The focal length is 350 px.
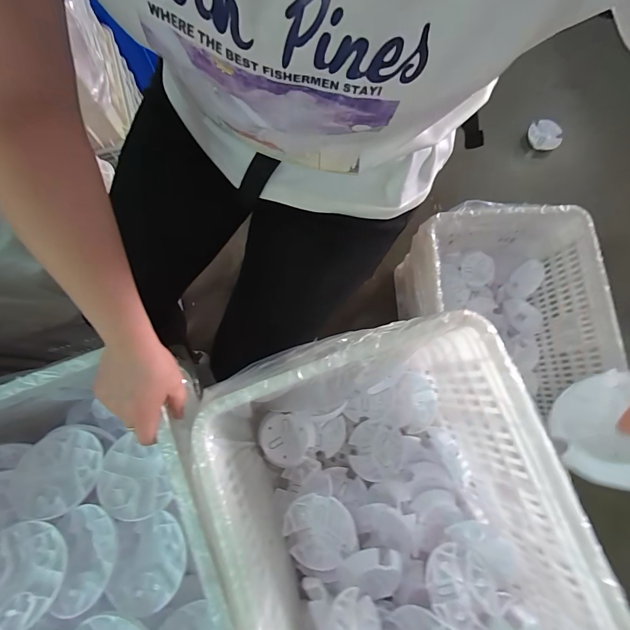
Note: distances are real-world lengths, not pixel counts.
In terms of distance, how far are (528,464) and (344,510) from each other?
0.881ft

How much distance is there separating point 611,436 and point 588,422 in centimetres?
2.2

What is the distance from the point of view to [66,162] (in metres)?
0.265

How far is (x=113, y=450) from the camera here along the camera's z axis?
43.6 centimetres

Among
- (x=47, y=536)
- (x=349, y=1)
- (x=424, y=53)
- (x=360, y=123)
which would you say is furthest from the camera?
(x=47, y=536)

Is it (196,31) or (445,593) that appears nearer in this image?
(196,31)

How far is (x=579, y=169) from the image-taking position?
1121mm

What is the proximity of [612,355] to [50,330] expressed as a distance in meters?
1.159

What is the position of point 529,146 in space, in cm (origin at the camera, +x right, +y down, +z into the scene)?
(69.1, -54.1, 114.6)

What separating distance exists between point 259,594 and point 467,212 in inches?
30.48

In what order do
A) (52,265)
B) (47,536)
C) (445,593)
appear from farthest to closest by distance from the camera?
(445,593), (47,536), (52,265)

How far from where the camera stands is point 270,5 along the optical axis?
0.174m

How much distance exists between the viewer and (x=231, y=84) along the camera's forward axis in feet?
0.737

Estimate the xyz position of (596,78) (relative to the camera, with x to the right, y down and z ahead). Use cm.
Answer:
(85.6, -71.7, 108.9)

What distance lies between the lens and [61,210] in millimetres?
271

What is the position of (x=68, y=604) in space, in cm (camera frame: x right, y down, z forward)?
(-26.8, 31.5, 36.6)

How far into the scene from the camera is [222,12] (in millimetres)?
184

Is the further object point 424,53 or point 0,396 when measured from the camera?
point 0,396

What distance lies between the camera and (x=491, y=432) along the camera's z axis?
465 millimetres

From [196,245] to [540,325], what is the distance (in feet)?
2.872

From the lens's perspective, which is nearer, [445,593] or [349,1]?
[349,1]

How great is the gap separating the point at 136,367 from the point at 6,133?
0.219 metres

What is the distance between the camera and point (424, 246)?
786mm
